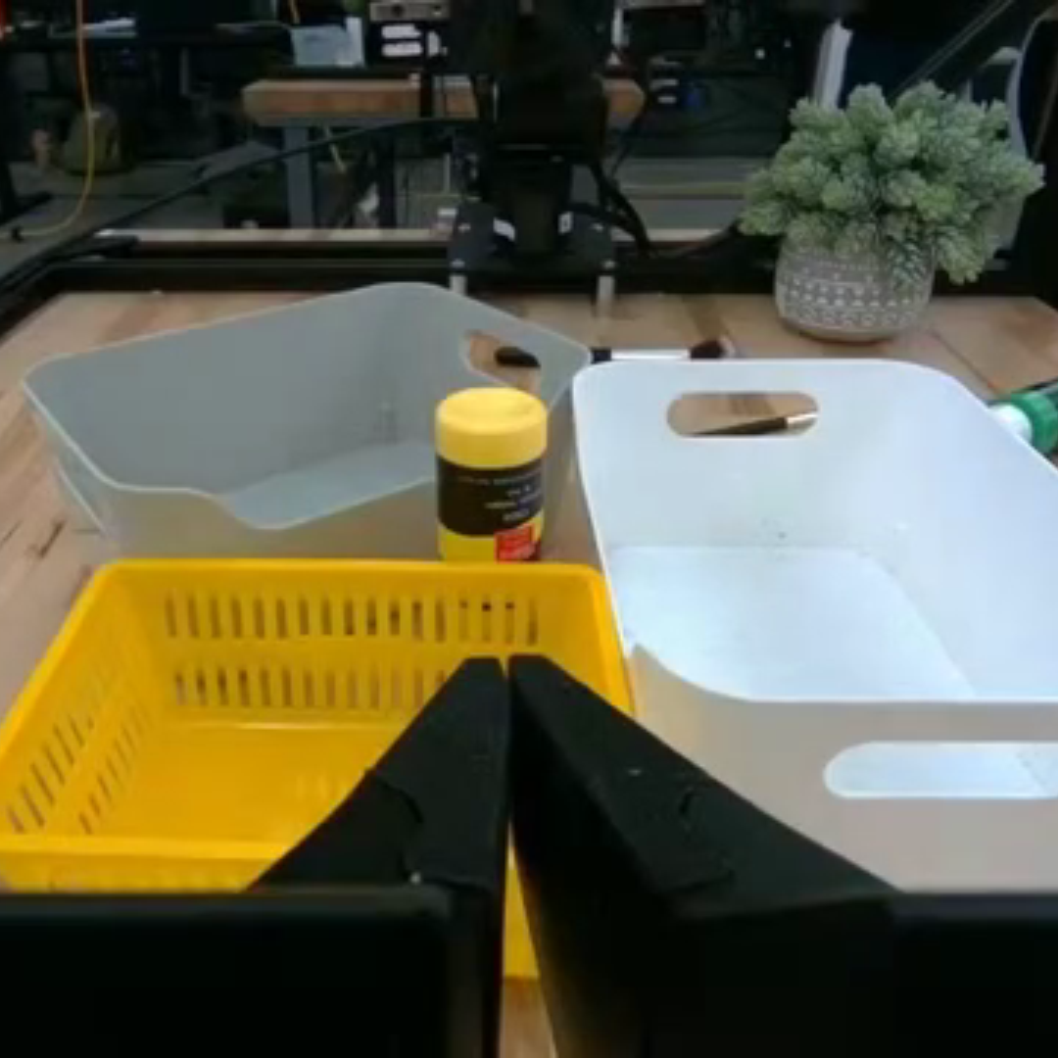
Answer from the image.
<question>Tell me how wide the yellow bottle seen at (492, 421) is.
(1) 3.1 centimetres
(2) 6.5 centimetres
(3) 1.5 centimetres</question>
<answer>1</answer>
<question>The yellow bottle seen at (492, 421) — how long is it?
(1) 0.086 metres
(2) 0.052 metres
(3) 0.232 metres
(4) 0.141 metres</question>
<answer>2</answer>
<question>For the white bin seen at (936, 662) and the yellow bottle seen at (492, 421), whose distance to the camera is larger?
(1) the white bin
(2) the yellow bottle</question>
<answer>1</answer>
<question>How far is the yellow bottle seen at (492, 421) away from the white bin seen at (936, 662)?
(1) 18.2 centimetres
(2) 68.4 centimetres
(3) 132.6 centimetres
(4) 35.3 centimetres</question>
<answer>1</answer>
